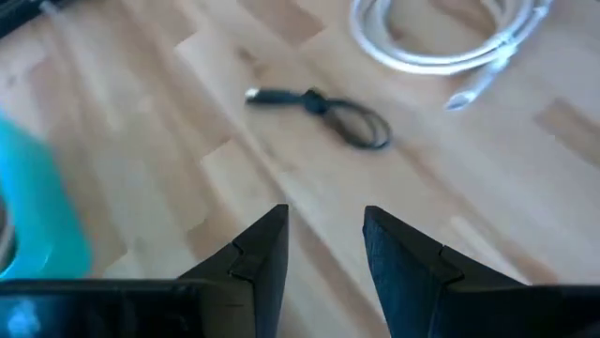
(1) In gripper-forward terms, how far away is the teal bin at 52,256 from the tips, in inches?
Solution: 3.3 inches
(2) Which way is the teal bin at 52,256 from the fingertips, left or right, and how far, in inches?
Solution: left by 7.4 inches
(3) Point the gripper at the teal bin at 52,256: going by the camera picture, up or down?
Solution: down
